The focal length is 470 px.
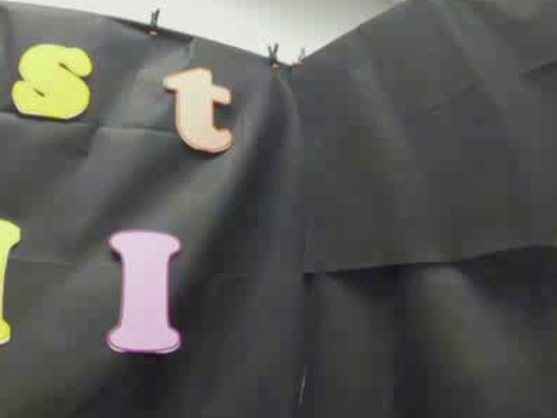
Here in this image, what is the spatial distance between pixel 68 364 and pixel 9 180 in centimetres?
49.1

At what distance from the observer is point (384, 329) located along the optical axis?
0.96 meters

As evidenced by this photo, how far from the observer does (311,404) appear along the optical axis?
40.75 inches

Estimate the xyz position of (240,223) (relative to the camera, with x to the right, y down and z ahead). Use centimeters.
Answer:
(-10.0, 4.2, 117.1)

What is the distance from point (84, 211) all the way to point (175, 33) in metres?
0.79

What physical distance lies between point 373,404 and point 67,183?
2.941 ft

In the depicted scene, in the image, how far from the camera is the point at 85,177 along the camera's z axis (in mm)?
992

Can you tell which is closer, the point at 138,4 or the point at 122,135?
the point at 122,135

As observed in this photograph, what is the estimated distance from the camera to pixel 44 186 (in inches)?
36.73

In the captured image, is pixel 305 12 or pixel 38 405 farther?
pixel 305 12

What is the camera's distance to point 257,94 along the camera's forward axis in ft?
4.58

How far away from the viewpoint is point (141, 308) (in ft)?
3.05

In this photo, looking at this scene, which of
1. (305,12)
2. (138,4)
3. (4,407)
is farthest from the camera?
(305,12)

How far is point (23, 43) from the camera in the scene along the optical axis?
3.417 ft

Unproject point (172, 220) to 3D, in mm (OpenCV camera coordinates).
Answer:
(-253, 32, 1059)

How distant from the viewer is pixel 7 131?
0.92 meters

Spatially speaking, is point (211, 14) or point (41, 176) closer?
point (41, 176)

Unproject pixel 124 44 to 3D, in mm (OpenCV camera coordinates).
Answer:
(-396, -562, 1232)

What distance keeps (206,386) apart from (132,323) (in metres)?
0.25

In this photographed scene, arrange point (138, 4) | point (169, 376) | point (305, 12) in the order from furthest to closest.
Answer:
1. point (305, 12)
2. point (138, 4)
3. point (169, 376)

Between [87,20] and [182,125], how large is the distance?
1.573ft

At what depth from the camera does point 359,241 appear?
109.6 centimetres

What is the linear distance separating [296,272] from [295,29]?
1.19 m
